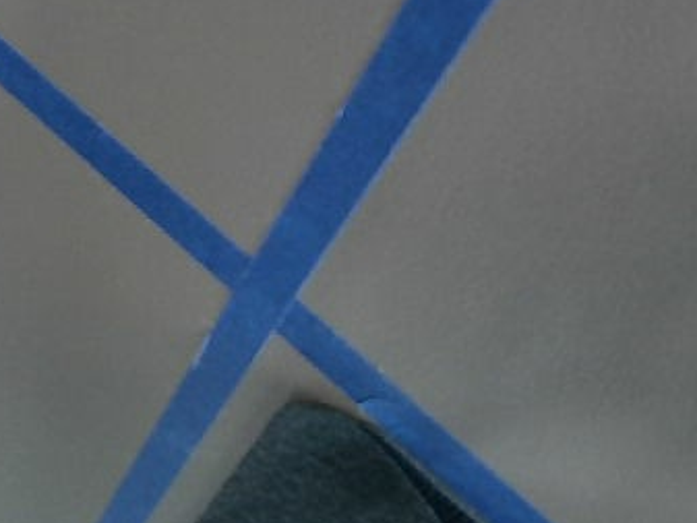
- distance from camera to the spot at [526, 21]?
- About 12.4 centimetres.
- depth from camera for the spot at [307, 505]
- 19.0 centimetres.
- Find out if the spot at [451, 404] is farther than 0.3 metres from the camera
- No.
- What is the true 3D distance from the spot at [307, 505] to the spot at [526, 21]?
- Straight line: 10.7 centimetres.
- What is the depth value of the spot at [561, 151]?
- It's 13.0 centimetres away.
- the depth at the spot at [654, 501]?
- It's 15.0 centimetres away.
